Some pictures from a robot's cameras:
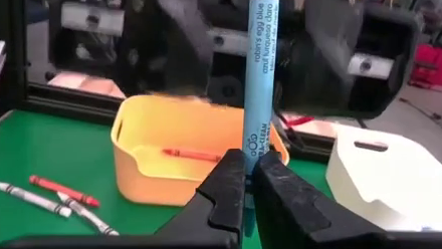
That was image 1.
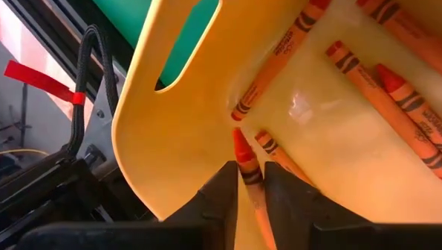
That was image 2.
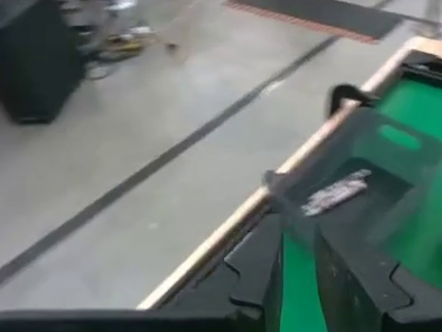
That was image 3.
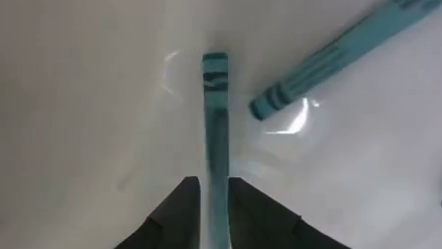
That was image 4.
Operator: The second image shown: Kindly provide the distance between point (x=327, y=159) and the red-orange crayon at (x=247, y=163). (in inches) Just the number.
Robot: 2.8
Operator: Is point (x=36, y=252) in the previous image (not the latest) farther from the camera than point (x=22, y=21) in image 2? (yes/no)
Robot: Yes
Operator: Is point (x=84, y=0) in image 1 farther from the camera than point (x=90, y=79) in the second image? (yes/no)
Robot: No
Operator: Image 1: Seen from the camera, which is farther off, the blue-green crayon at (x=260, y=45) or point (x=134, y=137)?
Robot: point (x=134, y=137)
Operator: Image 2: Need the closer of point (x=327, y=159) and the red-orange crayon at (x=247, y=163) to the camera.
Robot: red-orange crayon at (x=247, y=163)
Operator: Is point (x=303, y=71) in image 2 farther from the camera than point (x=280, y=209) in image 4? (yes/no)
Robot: Yes
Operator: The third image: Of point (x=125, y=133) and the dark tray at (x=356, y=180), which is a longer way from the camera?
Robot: point (x=125, y=133)
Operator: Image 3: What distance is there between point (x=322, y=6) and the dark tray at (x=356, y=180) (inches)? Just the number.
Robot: 112.3
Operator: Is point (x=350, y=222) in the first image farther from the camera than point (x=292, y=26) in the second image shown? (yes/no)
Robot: No
